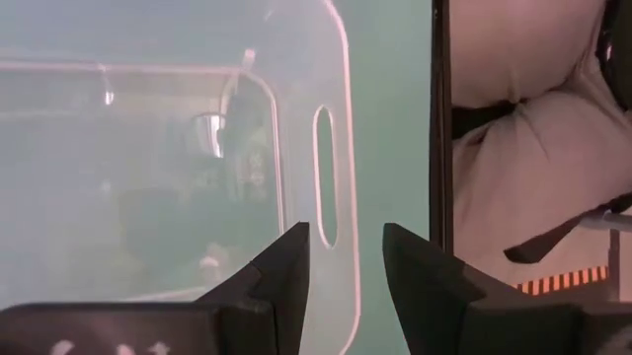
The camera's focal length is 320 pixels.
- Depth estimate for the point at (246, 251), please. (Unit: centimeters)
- 17.7 cm
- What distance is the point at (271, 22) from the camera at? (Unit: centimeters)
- 17.6 cm
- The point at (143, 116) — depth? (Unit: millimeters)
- 159 mm
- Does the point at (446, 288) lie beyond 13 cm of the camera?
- no
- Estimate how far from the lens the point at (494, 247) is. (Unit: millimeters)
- 496 mm
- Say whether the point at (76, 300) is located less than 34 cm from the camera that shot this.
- yes
